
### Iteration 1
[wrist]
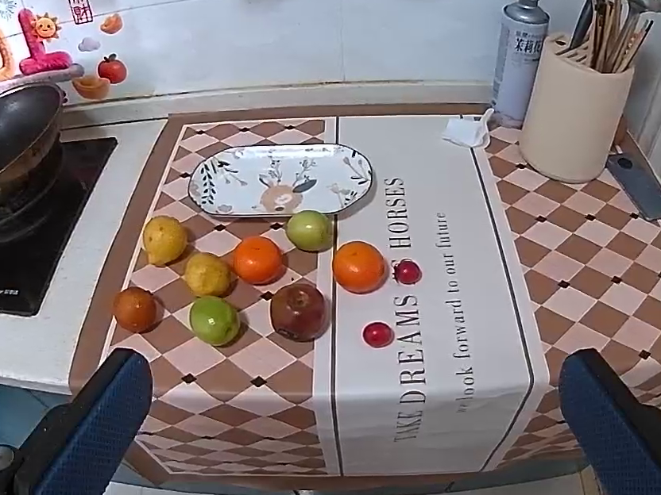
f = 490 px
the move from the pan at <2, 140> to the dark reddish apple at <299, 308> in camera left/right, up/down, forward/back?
59.2 cm right, 23.9 cm down, 20.4 cm back

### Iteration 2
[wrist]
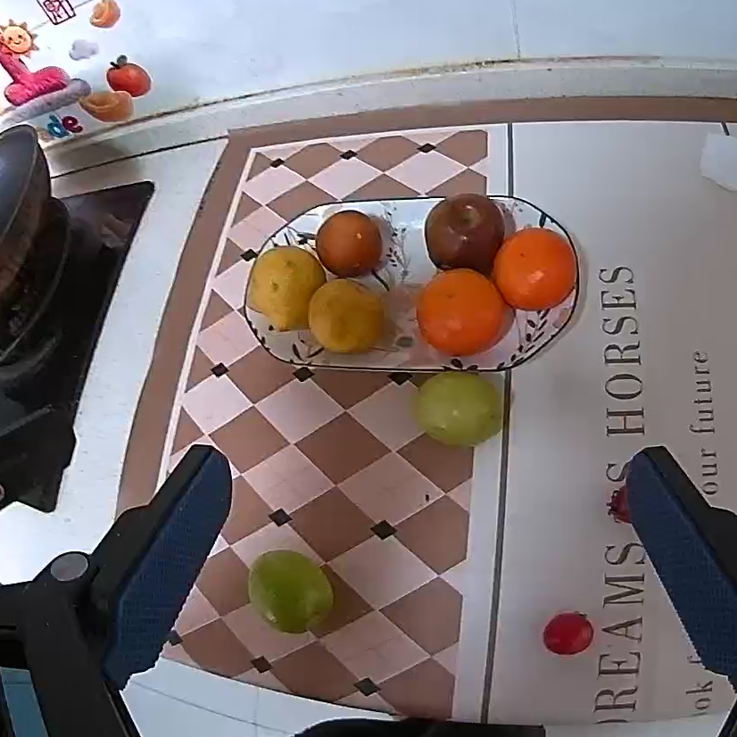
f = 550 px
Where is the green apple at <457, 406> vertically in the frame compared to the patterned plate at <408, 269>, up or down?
down
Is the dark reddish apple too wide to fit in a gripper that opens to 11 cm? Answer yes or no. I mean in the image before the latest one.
no
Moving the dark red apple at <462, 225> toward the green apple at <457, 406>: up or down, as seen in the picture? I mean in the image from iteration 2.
down
